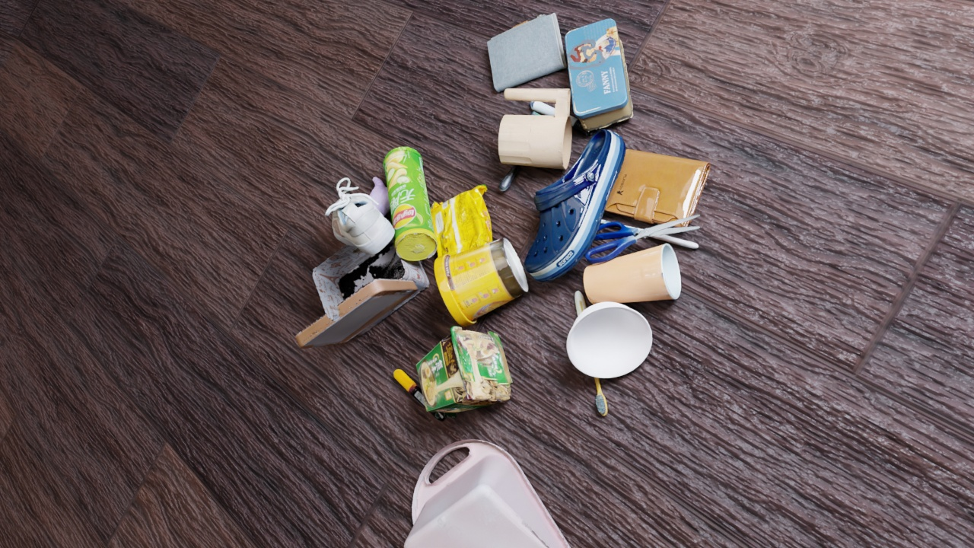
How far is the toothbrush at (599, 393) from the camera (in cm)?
102.2
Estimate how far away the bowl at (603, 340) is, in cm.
98.7
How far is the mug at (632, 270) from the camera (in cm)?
99.4
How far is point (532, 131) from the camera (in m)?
1.057
